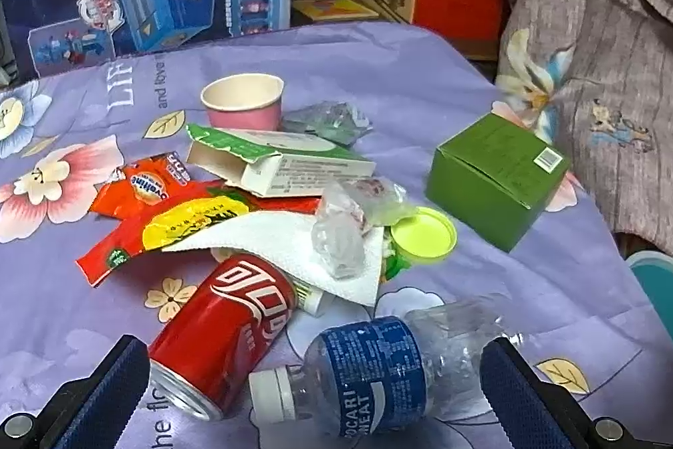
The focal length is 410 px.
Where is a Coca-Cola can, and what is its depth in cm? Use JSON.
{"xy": [227, 330], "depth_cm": 21.3}
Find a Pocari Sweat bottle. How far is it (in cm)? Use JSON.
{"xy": [371, 377], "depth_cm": 19.0}
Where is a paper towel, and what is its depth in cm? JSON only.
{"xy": [284, 256], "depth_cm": 22.9}
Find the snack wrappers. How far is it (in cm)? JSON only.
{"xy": [164, 223], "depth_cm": 25.0}
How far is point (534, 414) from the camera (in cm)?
7.5
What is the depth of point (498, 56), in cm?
64.0
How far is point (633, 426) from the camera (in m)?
0.207
